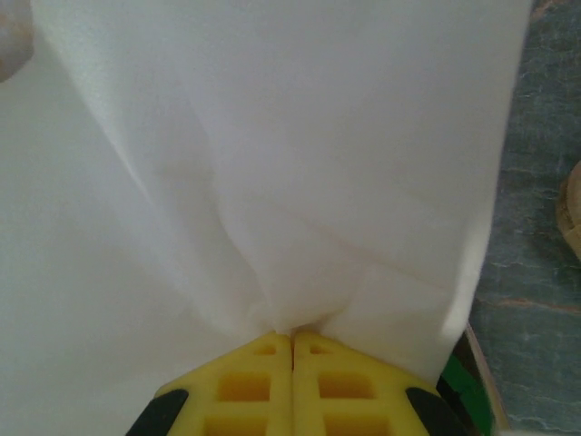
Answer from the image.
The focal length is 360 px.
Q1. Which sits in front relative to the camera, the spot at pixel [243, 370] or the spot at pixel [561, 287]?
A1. spot at pixel [243, 370]

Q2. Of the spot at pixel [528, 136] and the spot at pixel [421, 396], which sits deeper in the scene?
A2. spot at pixel [528, 136]

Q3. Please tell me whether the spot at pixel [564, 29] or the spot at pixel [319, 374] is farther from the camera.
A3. spot at pixel [564, 29]

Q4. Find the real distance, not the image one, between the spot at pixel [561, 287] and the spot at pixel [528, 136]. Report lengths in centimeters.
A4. 12.5

